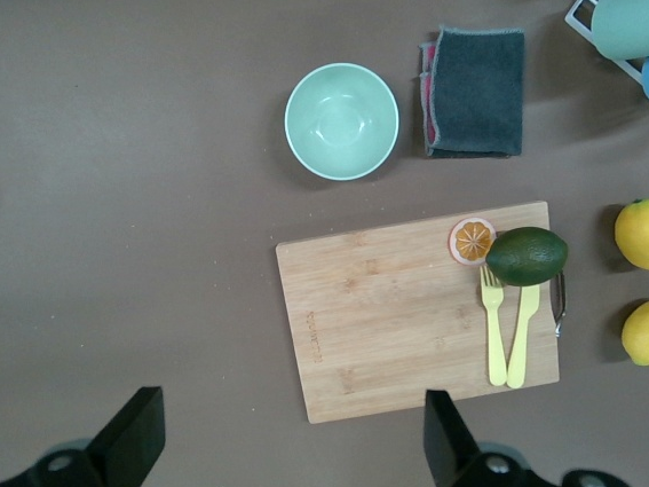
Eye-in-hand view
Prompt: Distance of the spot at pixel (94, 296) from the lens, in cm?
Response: 55.0cm.

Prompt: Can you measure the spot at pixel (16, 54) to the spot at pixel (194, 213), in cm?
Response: 26.4cm.

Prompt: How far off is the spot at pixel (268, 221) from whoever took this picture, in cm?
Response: 53.6cm.

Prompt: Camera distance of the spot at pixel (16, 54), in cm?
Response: 49.6cm.

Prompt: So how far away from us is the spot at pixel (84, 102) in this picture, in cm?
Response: 50.7cm.

